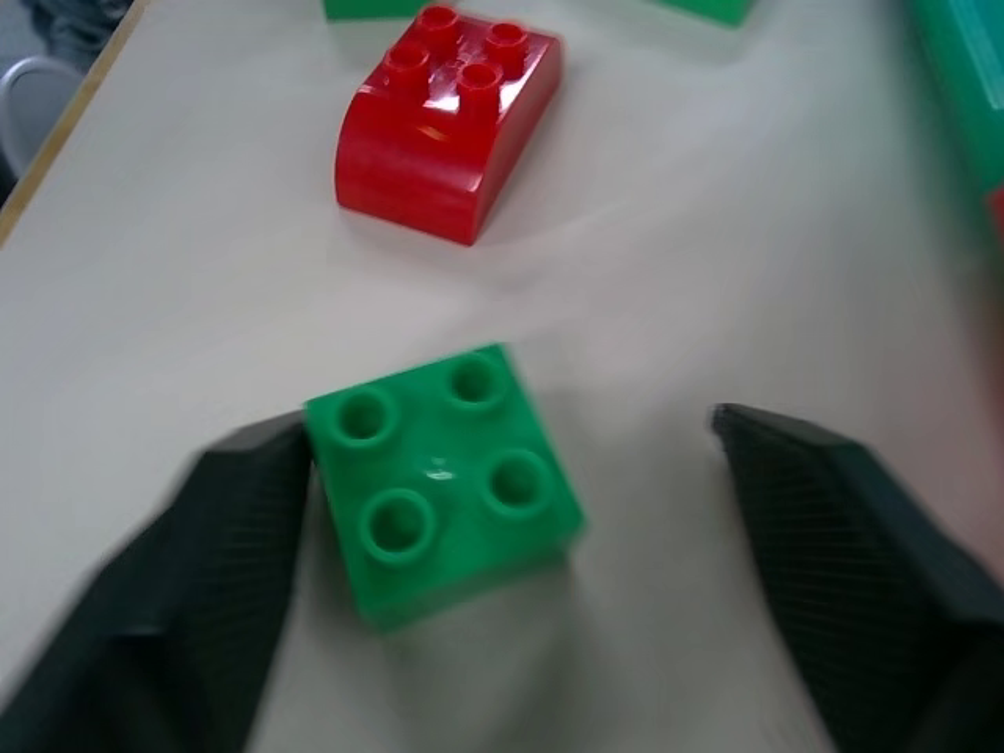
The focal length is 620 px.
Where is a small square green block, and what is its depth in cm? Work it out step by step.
Pixel: (451, 498)
Opposite edges: (335, 519), (549, 448)
Size in pixels = sqrt((549 - 335)**2 + (519 - 448)**2) = 225 px
True size ~ 3.2 cm
Depth = focal length * true size / size in pixels = 620 * 3.2 / 225 = 8.8 cm
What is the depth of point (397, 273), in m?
0.130
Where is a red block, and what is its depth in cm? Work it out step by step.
Pixel: (441, 121)
Opposite edges: (369, 78), (517, 158)
Size in pixels = sqrt((517 - 369)**2 + (158 - 78)**2) = 168 px
True size ~ 3.6 cm
Depth = focal length * true size / size in pixels = 620 * 3.6 / 168 = 13.3 cm
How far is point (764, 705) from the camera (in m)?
0.087
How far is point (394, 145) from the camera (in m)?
0.126
